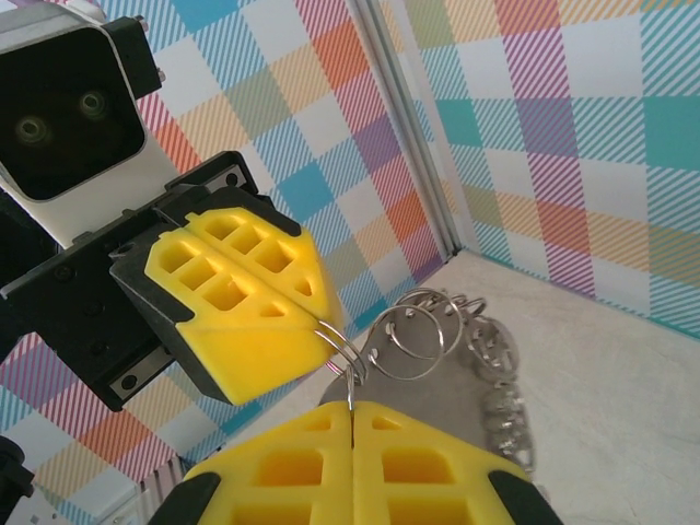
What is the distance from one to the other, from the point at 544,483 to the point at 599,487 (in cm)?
6.0

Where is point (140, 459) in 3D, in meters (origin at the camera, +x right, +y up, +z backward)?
(-0.379, -0.363, -0.789)

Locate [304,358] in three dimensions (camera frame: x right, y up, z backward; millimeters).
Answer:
(-11, -26, -119)

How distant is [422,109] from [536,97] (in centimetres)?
25.4

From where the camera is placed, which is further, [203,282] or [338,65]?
[338,65]

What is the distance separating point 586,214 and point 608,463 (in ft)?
1.118

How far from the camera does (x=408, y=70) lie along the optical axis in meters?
0.771

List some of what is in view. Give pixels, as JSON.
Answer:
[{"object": "keyring", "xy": [488, 349]}]

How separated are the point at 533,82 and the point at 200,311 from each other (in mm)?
603

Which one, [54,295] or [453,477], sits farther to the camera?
[54,295]

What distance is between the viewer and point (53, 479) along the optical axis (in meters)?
0.718

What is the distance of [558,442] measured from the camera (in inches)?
21.96

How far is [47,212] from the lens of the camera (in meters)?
0.146

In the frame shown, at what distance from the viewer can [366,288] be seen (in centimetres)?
93.5

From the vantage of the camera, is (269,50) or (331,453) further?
(269,50)

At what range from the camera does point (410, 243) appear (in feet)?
3.146

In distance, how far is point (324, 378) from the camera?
825mm

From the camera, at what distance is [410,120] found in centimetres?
82.9
